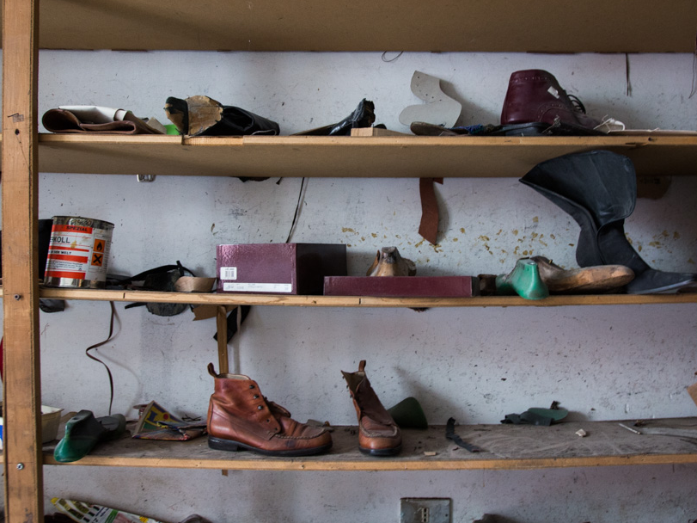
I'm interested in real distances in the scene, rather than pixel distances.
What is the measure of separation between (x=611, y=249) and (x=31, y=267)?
162 centimetres

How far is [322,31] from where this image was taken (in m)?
1.66

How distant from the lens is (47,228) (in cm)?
158

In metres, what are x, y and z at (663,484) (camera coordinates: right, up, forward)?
(1.16, -0.82, 1.81)

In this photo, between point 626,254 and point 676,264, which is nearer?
point 626,254

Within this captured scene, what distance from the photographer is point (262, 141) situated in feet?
4.48

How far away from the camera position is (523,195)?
5.93ft

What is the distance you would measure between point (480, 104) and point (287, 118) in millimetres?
716

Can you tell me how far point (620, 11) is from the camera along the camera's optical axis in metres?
1.49

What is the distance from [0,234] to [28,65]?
59 centimetres

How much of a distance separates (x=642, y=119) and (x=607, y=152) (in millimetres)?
609

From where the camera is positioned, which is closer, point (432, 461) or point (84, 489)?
point (432, 461)

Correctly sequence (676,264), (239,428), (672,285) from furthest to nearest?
(676,264) > (239,428) > (672,285)

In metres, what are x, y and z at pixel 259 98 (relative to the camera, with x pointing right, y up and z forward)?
(-0.32, 0.60, 1.85)

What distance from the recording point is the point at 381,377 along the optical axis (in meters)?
1.82

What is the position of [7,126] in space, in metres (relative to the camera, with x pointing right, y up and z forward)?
(-0.92, 0.36, 1.38)

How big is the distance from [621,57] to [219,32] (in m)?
1.45

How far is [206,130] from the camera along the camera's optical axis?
1.42 metres

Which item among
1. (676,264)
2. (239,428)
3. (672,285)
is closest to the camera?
(672,285)

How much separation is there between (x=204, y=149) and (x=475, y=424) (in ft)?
4.27

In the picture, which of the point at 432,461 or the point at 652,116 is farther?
the point at 652,116

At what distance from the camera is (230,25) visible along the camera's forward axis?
1.63 metres

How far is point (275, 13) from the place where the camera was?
1.53m
